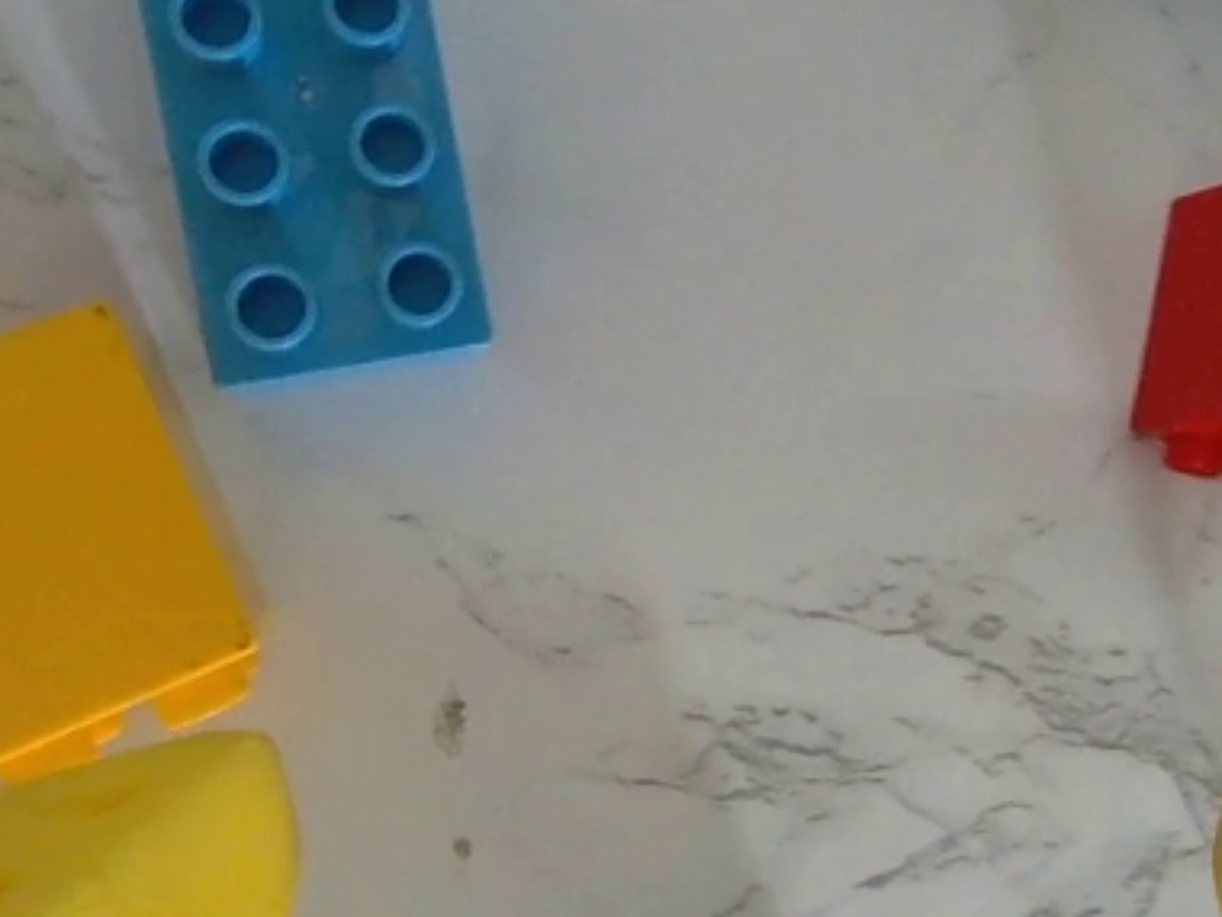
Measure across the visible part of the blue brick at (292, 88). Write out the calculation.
Physical span ≈ 3.1 cm
Edge pixels: (163, 113), (437, 60)
Apparent span = √((437 − 163)² + (113 − 60)²) = 279 px
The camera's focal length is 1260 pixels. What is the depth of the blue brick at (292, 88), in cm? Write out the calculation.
Depth = focal length × physical span / apparent span = 1260 × 3.1 / 279 = 14.0 cm
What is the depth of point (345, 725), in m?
0.159
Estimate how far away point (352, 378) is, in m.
0.161
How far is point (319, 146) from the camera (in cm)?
14.1
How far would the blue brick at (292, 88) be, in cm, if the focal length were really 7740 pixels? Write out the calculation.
Depth = focal length × physical span / apparent span = 7740 × 3.1 / 279 = 86.0 cm
